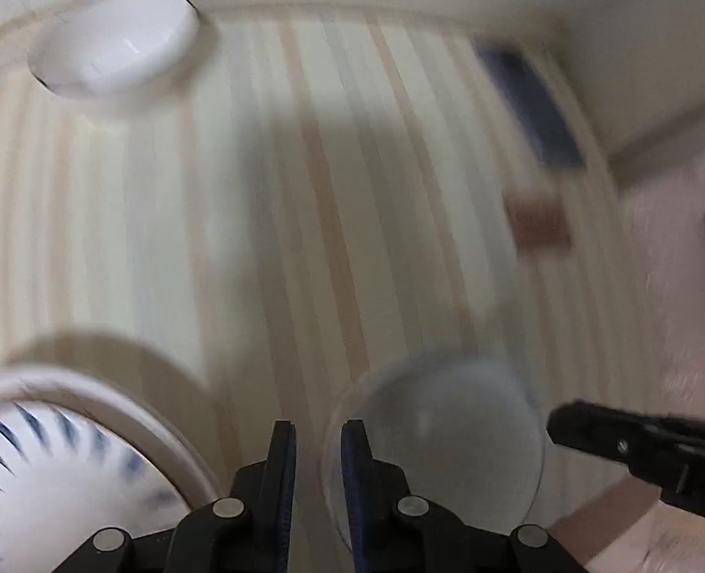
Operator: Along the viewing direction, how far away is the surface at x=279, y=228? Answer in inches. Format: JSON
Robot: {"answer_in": 9.5}
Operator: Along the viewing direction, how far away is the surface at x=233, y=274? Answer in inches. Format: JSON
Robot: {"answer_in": 8.9}
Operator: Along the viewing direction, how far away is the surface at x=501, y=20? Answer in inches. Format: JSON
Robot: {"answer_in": 13.1}
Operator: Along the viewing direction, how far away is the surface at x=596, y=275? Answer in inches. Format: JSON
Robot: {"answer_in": 12.5}
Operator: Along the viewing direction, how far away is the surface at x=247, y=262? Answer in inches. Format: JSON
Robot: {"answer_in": 9.1}
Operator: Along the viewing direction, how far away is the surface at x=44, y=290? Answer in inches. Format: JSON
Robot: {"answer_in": 7.5}
